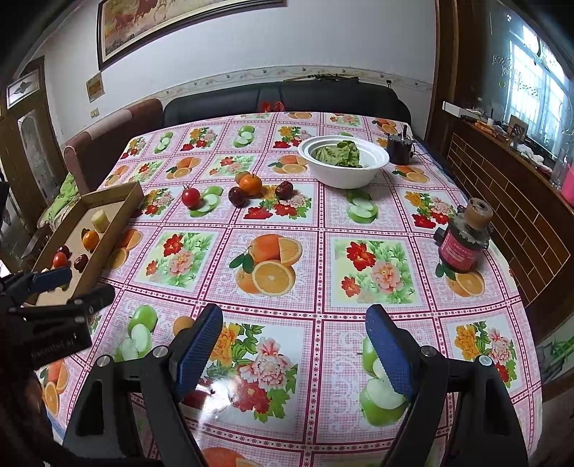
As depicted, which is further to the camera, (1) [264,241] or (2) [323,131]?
(2) [323,131]

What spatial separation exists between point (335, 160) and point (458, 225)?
8.13 inches

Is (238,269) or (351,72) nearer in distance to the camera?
(238,269)

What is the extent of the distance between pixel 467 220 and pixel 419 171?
25.5 centimetres

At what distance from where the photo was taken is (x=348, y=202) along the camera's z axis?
0.325 m

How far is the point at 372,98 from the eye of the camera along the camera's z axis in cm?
117.5

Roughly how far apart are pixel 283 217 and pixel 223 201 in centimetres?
10.8

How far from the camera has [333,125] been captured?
0.499 m

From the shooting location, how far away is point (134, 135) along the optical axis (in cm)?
119.5

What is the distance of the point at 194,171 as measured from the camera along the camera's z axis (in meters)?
0.415

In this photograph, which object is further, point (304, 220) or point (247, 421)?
point (304, 220)

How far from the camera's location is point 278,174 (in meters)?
0.382

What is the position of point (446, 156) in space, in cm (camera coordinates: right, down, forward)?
(95.5, -56.6, 104.0)

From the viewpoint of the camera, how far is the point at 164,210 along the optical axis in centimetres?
33.2

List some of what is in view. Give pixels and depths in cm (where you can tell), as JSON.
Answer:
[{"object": "tan fruit", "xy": [183, 325]}, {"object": "red jar", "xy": [462, 244], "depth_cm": 19.6}]

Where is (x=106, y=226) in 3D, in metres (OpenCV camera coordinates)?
(-0.341, -0.038, 0.296)

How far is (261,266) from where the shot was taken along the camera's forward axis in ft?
0.804

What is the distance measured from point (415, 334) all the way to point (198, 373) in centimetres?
18.7
